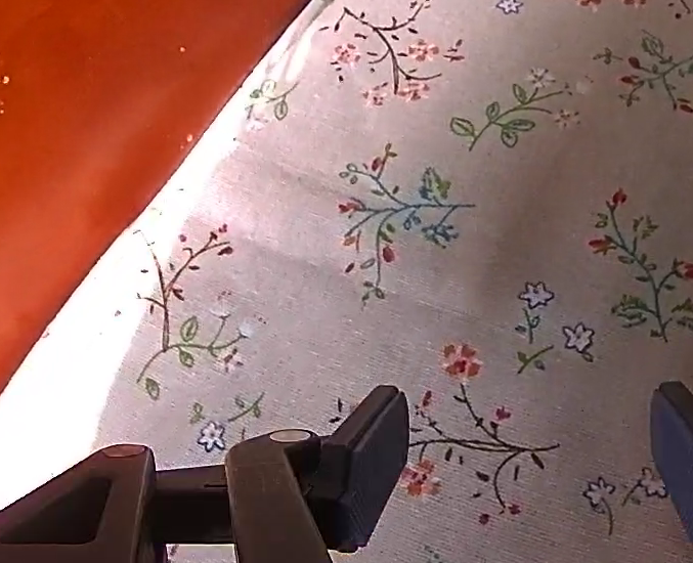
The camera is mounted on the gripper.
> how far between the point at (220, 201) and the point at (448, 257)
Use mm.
83mm.
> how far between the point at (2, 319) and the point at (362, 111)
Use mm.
148mm.
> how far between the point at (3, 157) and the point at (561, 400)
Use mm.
182mm.
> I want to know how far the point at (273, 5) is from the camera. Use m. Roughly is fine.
0.29m.
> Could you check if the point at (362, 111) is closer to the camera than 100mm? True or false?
False.
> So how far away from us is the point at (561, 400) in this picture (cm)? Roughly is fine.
21cm.
